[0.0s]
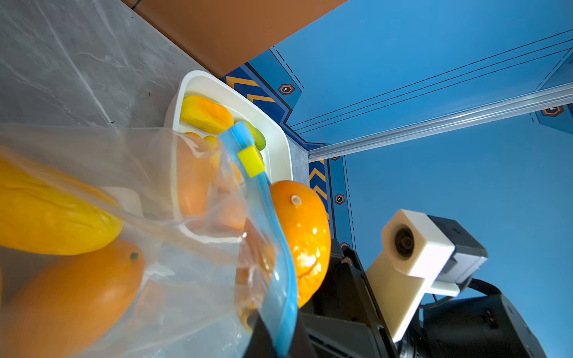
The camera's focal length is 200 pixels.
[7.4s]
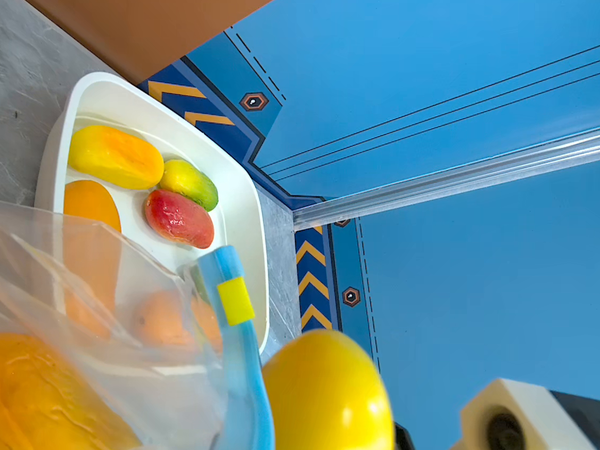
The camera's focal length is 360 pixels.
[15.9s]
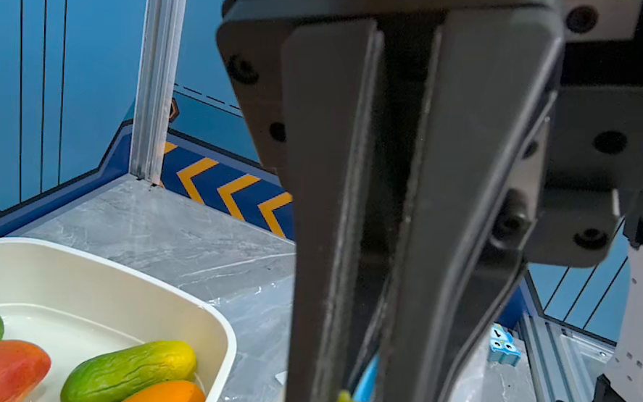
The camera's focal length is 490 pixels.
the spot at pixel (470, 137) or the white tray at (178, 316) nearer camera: spot at pixel (470, 137)
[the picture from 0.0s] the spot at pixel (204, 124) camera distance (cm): 39.0
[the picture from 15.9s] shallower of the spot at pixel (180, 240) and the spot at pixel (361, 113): spot at pixel (361, 113)
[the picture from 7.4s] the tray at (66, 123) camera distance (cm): 27.9
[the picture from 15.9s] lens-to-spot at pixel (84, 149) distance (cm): 76.4
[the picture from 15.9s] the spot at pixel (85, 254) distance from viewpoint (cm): 50.8
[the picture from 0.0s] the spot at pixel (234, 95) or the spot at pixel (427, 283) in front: spot at pixel (427, 283)
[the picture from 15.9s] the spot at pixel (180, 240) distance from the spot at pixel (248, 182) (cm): 20.2
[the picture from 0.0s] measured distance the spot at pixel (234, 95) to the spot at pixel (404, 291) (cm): 42.1
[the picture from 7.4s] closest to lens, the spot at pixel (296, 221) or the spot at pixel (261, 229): spot at pixel (261, 229)
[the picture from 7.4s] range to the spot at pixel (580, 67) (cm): 63.5
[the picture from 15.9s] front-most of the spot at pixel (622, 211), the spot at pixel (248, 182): spot at pixel (622, 211)
